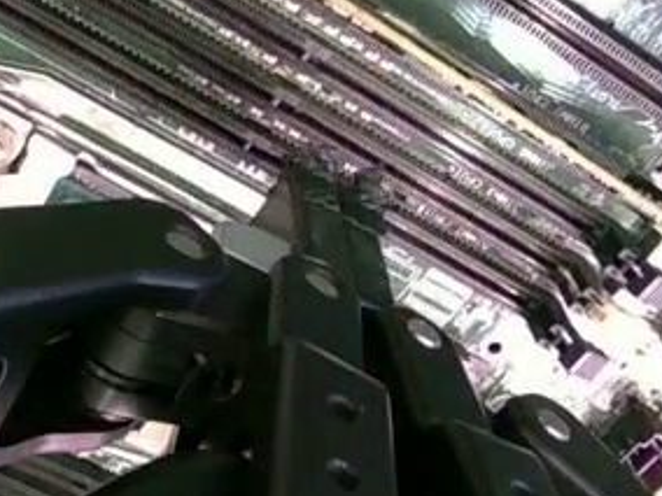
What's the range from the camera to the spot at (569, 140)? Reply in plain English. About 18.3 centimetres.
Need depth of the spot at (527, 196) from the camera. Reply in plain English. The camera is 18.5 centimetres from the spot at (527, 196).
Ranking the spot at (555, 182) and the spot at (155, 275) by distance from the camera, which comes out farther? Reply in plain English. That's the spot at (555, 182).
What's the as-the-crow-flies distance from the spot at (555, 182) to the spot at (630, 413)? Reply in plain English. ~6.5 centimetres
How far away does the spot at (255, 343) sit from the point where this was shot? Reply in plain English. Close to 10.7 centimetres.
Please report the distance between the lens and the spot at (630, 413). Reply in plain English. Depth: 21.8 centimetres.
How far off is the spot at (157, 241) from the spot at (255, 343)? Reply in plain English. The distance is about 1.7 centimetres.
Determine the distance from the spot at (527, 196) to the spot at (569, 140). Reply in plain English. My estimate is 1.3 centimetres.
